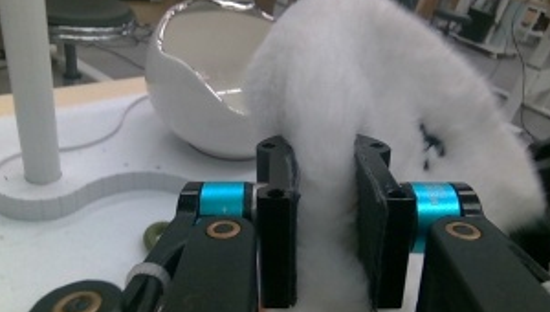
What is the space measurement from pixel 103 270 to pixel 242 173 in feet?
0.395

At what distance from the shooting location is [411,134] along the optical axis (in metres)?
0.152

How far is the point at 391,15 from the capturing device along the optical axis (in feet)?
0.456

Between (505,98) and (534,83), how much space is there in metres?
0.654

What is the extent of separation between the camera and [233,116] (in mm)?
261

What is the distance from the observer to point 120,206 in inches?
10.45

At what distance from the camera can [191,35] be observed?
31.4 centimetres

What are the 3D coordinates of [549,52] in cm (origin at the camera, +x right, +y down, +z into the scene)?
(167.7, -63.4, 239.3)

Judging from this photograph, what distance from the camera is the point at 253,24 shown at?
335mm

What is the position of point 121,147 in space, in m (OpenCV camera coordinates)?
(-0.114, -0.006, 0.300)

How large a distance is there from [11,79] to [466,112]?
0.228 m

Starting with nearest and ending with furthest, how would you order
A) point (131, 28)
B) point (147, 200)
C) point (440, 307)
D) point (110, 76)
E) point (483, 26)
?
point (440, 307) → point (147, 200) → point (131, 28) → point (110, 76) → point (483, 26)

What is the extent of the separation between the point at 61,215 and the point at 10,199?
1.13 inches

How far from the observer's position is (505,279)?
0.058m

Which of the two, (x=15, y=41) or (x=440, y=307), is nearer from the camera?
(x=440, y=307)

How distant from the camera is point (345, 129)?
0.367ft

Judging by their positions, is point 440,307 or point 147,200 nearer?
point 440,307

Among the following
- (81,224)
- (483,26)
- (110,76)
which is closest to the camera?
(81,224)

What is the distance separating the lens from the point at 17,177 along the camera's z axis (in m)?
0.249

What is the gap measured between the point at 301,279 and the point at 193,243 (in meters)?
0.038

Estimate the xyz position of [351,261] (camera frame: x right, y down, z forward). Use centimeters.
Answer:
(1.9, 2.6, 9.7)

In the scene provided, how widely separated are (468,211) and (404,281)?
0.066 feet

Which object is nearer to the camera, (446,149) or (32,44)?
(446,149)
